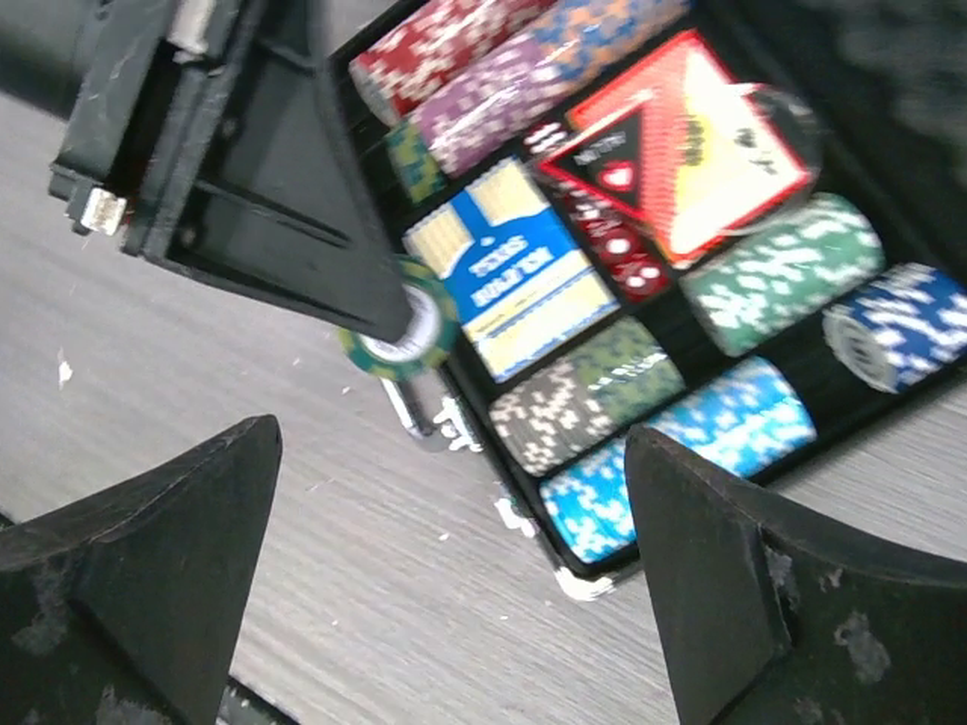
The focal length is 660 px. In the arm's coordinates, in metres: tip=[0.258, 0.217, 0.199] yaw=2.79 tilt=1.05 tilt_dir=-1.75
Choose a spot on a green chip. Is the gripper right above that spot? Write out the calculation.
Green chip: at (396, 361)
Spot straight below the gripper: (545, 447)
Offset right in the image ≈ -0.034 m
Offset up in the image ≈ 0.027 m
Image right, in the arm's axes = (cos(yaw), sin(yaw)) = (cos(2.79), sin(2.79)) = (-0.939, 0.344)
Image up, in the arm's axes = (-sin(yaw), cos(yaw)) = (-0.344, -0.939)
Move = offset right × image right + offset up × image up = -0.034 × (-0.939, 0.344) + 0.027 × (-0.344, -0.939) = (0.023, -0.037) m
Target = tip + move = (0.258, 0.217) + (0.023, -0.037) = (0.281, 0.180) m
Length of the move = √(0.023² + (-0.037)²) = 0.044 m
Lined up (within 0.02 m)? 0.044 ≥ 0.02, so no
